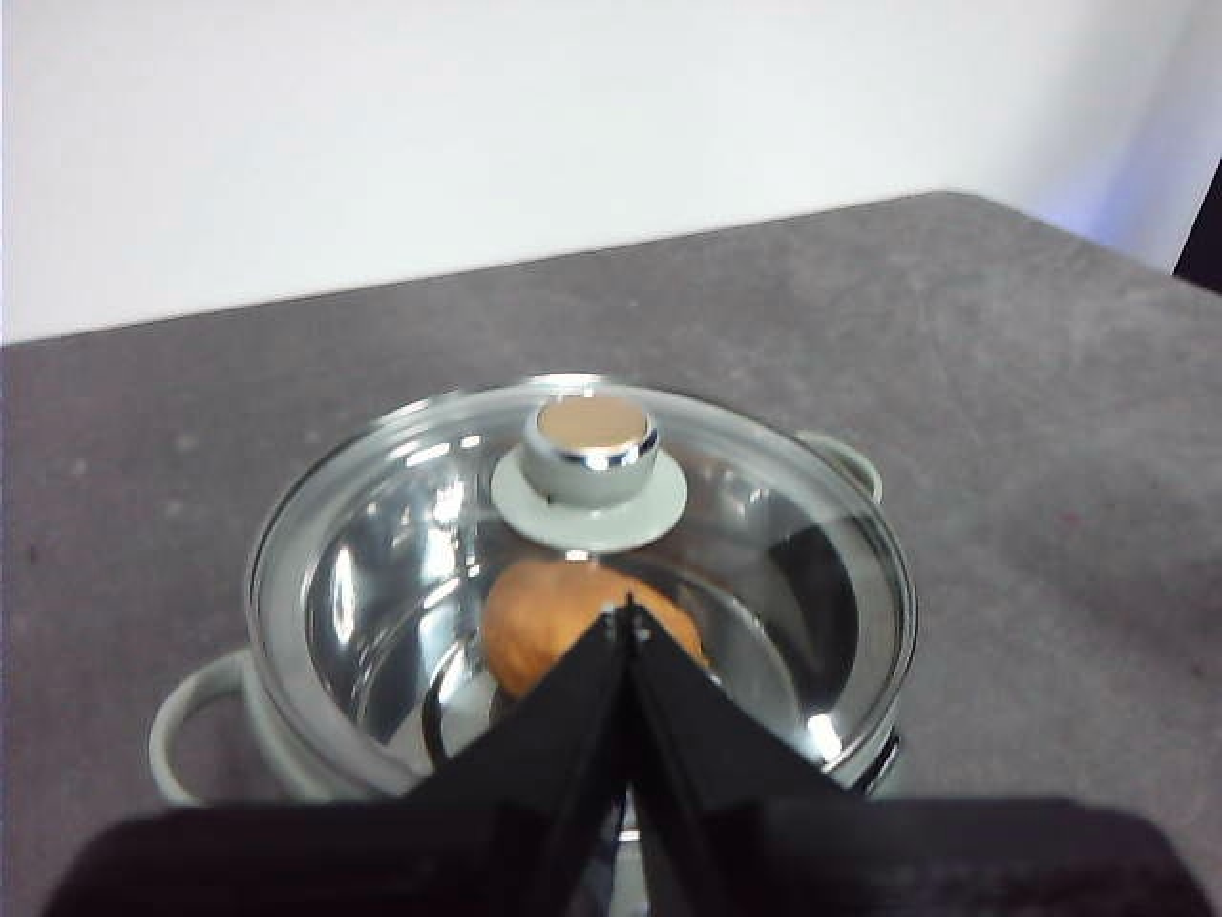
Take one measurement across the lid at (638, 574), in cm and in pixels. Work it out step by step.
Physical size ≈ 24.4 cm
Edge pixels: (251, 595), (901, 561)
Size in pixels = √((901 - 251)² + (595 - 561)²) = 651 px
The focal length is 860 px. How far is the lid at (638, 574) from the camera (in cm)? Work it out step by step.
Distance from the camera = focal length × physical size / size in pixels = 860 × 24.4 / 651 = 32.2 cm
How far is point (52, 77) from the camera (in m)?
0.587
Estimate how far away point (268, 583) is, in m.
0.306
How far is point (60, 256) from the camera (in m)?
0.657
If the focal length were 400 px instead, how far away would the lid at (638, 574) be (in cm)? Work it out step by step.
Distance from the camera = focal length × physical size / size in pixels = 400 × 24.4 / 651 = 15.0 cm
